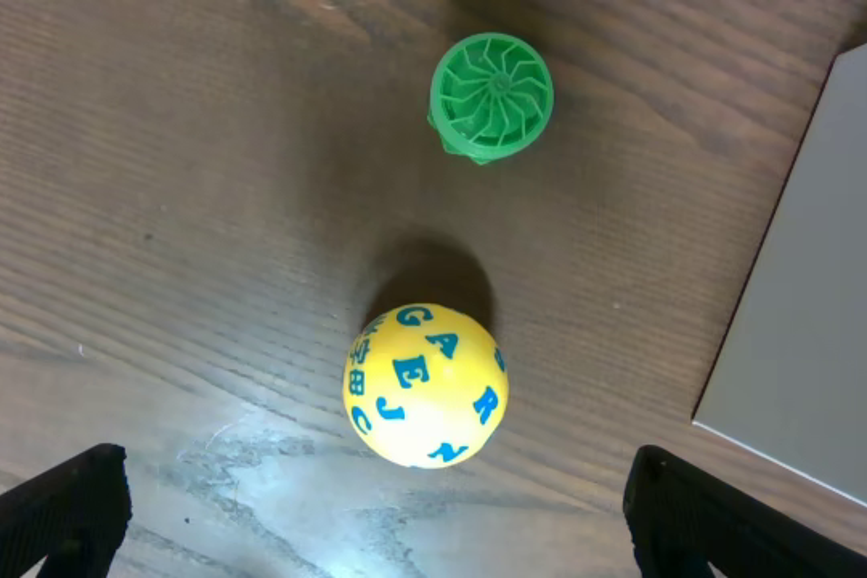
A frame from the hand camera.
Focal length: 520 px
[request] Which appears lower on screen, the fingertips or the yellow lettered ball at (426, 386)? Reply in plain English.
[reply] In the picture, the fingertips appear lower than the yellow lettered ball at (426, 386).
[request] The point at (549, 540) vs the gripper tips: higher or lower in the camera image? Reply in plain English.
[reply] In the camera image, the point at (549, 540) appears lower than the gripper tips.
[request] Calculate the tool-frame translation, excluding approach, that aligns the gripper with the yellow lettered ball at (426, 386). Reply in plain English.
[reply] The in-plane displacement from the gripper axis to the yellow lettered ball at (426, 386) amounts to 0.020 metres right and 0.039 metres down.
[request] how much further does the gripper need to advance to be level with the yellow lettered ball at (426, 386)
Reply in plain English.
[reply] Moving straight along its axis, the tool tip reaches the level of the yellow lettered ball at (426, 386) after 0.079 metres.
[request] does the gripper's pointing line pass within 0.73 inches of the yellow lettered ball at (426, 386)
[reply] No.
